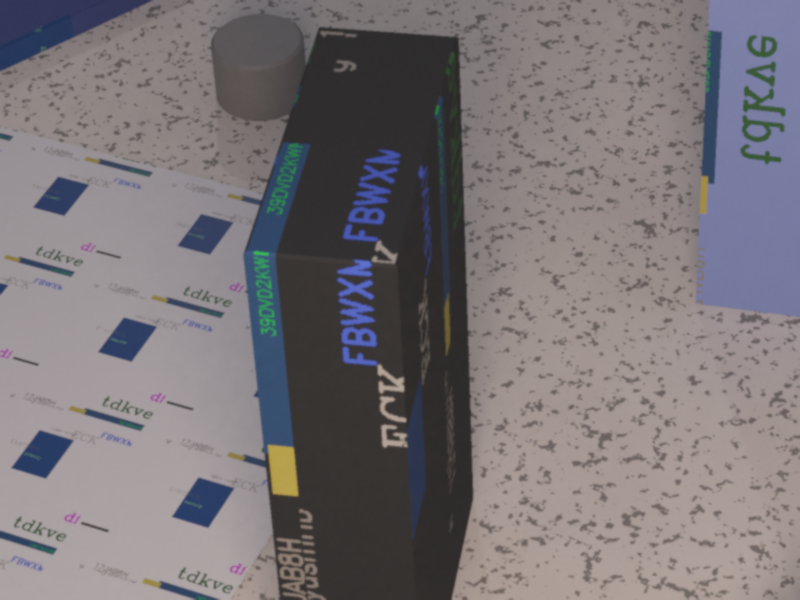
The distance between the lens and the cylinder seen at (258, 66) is 939 mm.
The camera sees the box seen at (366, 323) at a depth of 642 mm.
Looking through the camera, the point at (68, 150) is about 947 mm away.
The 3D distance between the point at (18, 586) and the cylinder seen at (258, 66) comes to 232 mm.
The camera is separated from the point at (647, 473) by 818 mm.
